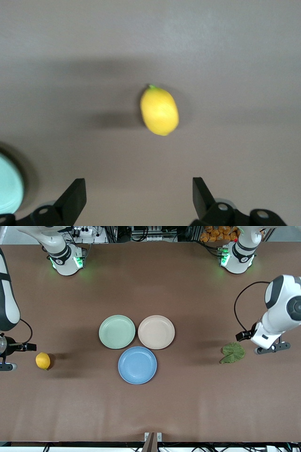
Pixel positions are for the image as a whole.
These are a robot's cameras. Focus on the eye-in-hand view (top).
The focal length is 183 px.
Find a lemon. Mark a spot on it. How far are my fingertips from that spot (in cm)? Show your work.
Where the fingertips would meet: pixel (139, 180), depth ≈ 16.4 cm
Lemon: pixel (159, 110), depth ≈ 29.8 cm
Ahead = object depth − fingertip depth = 29.8 − 16.4 = 13.4 cm
Right of the fingertips ≈ 2.4 cm
Down from the fingertips ≈ -6.5 cm
Straight-line distance = √(ahead² + right² + down²) = √(13.4² + 2.4² + (-6.5)²) = 15.1 cm
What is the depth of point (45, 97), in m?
0.341
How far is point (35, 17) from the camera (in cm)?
29.8
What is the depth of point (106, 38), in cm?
31.0
